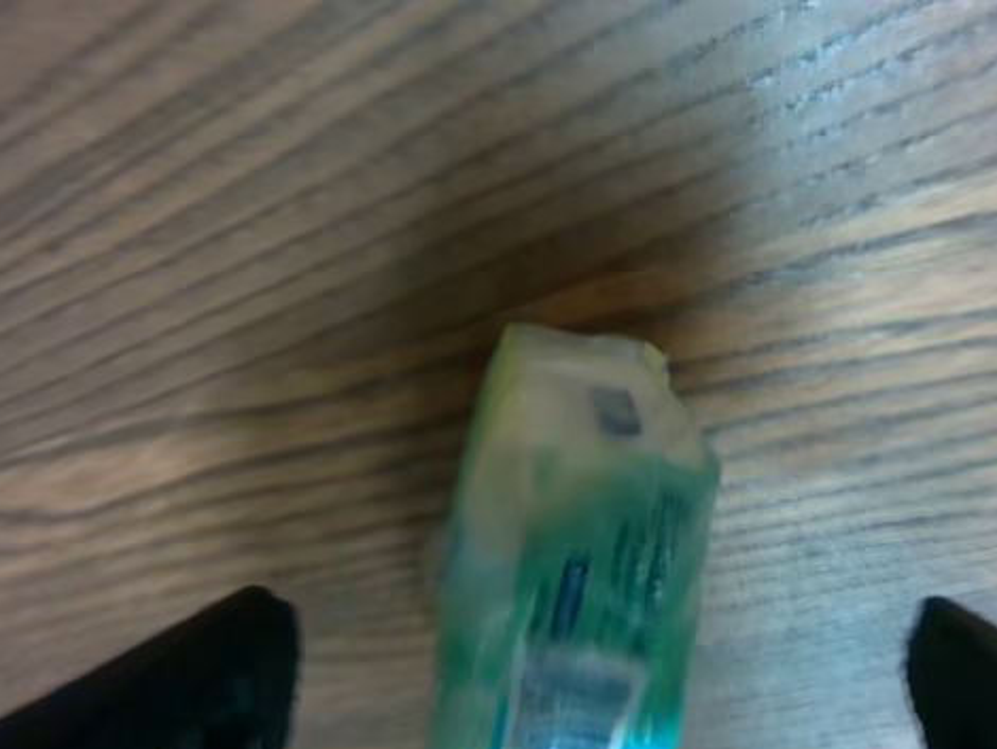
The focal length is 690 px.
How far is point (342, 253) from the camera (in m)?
0.116
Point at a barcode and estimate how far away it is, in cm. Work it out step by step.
Position in the image: (578, 688)
Opposite edges: (515, 702), (626, 720)
Apparent span = sqrt((626 - 515)^2 + (720 - 702)^2) = 112 px
Real span: about 1.3 cm
Depth = focal length * real span / apparent span = 690 * 1.3 / 112 = 8.0 cm
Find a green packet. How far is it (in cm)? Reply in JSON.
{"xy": [590, 474], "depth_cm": 7.8}
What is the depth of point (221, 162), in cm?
11.3
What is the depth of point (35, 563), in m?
0.141
